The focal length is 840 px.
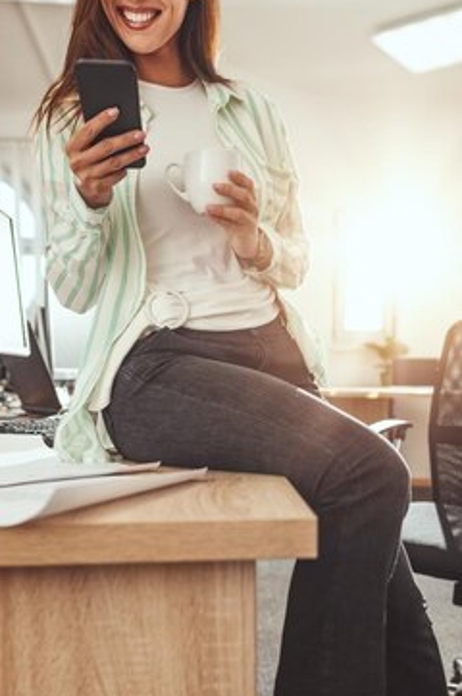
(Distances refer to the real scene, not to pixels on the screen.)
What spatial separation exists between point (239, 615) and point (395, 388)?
16.0 feet

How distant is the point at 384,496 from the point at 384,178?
5.69 metres

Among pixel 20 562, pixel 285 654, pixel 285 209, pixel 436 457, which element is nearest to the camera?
pixel 20 562

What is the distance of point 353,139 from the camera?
6.23 m

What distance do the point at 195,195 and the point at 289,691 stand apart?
0.53m

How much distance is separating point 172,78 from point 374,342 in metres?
5.12

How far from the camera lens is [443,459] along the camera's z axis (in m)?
2.08

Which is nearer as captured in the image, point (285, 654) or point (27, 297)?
point (285, 654)

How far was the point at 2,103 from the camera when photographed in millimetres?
6272

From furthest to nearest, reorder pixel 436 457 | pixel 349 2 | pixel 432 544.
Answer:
pixel 349 2 > pixel 436 457 > pixel 432 544

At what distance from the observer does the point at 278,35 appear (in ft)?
17.5

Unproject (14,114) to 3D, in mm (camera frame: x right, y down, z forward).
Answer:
(-1544, -1655, 6312)

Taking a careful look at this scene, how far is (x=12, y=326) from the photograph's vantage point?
2.06 meters

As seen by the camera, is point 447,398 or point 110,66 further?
point 447,398

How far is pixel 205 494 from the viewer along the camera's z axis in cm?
70

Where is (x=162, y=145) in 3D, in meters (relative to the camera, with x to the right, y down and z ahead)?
(-0.09, -0.27, 1.15)

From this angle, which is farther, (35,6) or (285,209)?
(35,6)

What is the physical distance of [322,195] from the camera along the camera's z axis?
619cm

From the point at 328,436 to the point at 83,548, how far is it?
31 centimetres

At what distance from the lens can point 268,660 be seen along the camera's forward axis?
246 centimetres

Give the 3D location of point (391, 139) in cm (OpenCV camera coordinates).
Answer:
(118, -150, 619)

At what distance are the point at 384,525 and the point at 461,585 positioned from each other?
1139mm

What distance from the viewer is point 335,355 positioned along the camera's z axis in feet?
20.3
